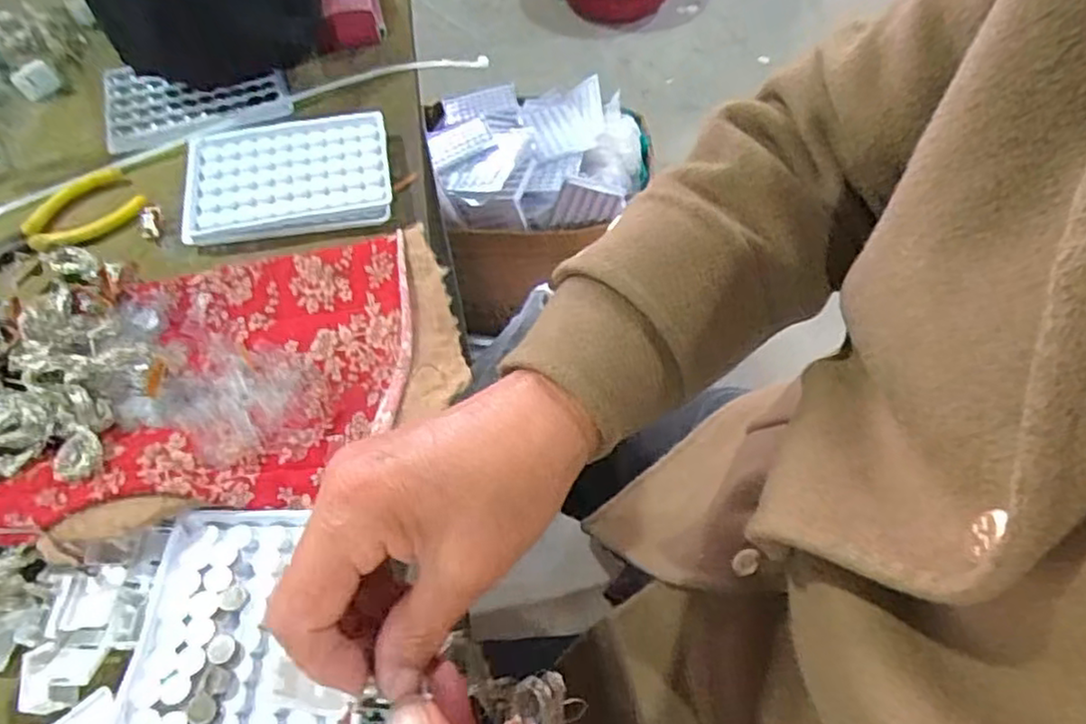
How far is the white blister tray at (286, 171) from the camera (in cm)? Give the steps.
Edges: (183, 193), (390, 167)
Physical size ~ 13.9 cm
Size in pixels = sqrt((390 - 183)**2 + (193 - 167)**2) = 209 px
Focal length ~ 690 px
Depth = focal length * physical size / size in pixels = 690 * 13.9 / 209 = 45.9 cm
